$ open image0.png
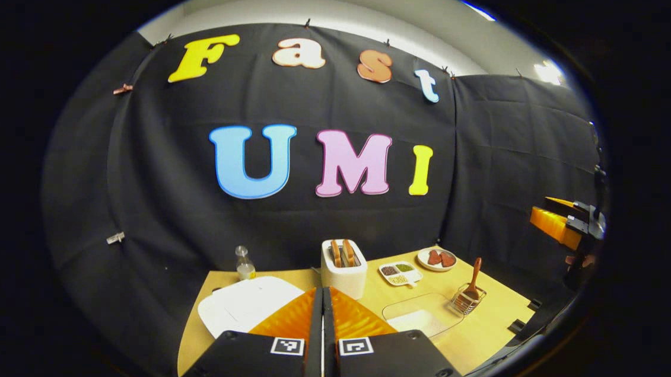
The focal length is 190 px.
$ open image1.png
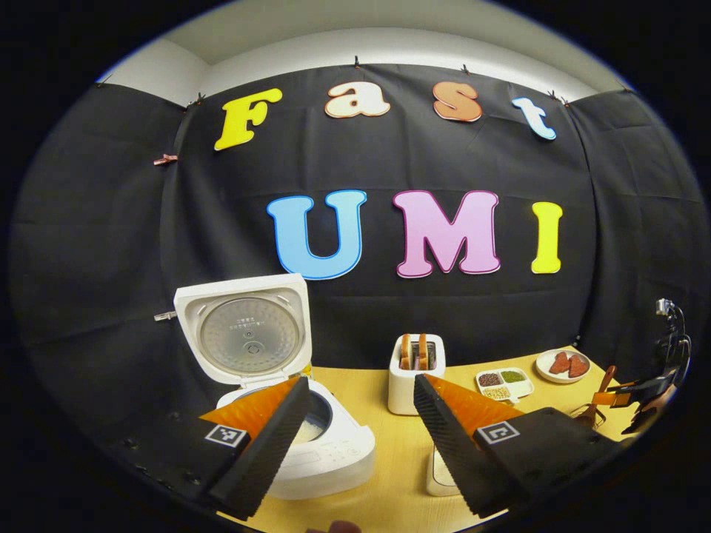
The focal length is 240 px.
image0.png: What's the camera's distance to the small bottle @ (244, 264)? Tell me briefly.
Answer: Roughly 20.5 in.
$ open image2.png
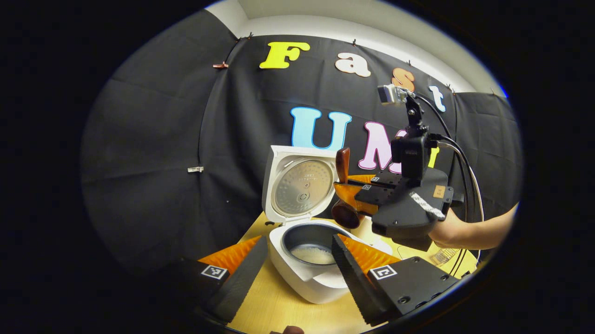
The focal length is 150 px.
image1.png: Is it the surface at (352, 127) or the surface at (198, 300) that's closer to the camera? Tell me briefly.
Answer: The surface at (198, 300).
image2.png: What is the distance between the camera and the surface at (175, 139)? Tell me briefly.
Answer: Looks like 21.1 in.
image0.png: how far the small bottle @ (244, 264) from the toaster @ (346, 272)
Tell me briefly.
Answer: roughly 13.0 in
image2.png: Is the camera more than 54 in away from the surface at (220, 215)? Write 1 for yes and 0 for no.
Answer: 0
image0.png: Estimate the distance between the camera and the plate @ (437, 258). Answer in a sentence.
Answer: It's roughly 30.3 in from the lens.
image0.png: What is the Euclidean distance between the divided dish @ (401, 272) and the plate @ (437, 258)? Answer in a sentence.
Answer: The distance is about 9.4 in.
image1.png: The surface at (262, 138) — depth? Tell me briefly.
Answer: Approximately 28.3 in.
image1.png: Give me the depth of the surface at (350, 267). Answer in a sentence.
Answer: The depth is 29.3 in.
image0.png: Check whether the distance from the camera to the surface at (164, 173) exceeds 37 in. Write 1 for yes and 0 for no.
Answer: 0
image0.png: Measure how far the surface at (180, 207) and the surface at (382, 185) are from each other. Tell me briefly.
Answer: Straight line: 34.6 in.
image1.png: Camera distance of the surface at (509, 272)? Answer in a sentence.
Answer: I'd say 27.1 in.
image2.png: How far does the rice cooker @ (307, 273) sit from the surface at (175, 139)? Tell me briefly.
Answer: Looks like 31.9 in.
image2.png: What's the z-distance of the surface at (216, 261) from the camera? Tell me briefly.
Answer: Estimated at 3.2 in.
